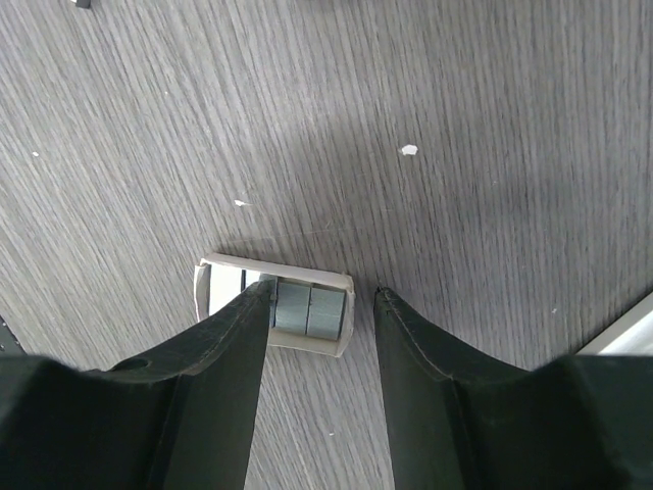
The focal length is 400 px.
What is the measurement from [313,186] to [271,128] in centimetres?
2.4

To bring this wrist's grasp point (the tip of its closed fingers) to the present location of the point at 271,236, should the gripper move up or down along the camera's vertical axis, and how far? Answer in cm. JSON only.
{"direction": "up", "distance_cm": 2.1}

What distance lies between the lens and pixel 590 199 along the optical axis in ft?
0.43

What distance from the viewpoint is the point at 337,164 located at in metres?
0.14

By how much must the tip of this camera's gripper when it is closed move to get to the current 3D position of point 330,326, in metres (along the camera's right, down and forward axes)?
(0.004, 0.013, 0.003)

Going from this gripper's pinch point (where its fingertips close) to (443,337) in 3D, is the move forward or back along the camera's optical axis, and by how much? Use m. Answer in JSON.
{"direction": "back", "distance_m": 0.056}

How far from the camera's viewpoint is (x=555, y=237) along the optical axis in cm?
13.6

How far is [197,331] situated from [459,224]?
92mm

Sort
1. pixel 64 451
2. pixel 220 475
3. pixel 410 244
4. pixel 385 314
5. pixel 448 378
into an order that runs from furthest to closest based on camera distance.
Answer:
pixel 410 244
pixel 385 314
pixel 220 475
pixel 448 378
pixel 64 451

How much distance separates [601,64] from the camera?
0.375 feet

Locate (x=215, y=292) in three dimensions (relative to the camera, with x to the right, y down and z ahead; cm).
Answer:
(-4.3, 1.8, 15.3)

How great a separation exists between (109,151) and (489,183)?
0.13 m

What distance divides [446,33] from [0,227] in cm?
18.2

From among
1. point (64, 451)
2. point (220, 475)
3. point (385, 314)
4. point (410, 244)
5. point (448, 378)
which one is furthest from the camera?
point (410, 244)

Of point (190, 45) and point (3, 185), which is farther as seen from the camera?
point (3, 185)

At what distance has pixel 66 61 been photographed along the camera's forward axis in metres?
0.13

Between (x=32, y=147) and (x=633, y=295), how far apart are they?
8.84 inches

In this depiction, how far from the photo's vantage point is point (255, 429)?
19.0cm

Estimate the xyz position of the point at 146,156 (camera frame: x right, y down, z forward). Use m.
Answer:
(-0.065, -0.031, 0.141)

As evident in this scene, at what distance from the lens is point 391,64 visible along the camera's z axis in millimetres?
121

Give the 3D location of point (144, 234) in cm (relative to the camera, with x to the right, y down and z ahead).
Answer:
(-7.1, -0.4, 15.4)

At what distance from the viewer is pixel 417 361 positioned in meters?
0.08

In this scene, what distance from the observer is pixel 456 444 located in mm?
59

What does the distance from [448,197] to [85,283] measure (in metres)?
0.15

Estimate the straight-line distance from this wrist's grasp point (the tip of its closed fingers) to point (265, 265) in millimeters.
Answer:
23

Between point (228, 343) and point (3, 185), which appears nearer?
point (228, 343)

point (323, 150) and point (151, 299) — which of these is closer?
point (323, 150)
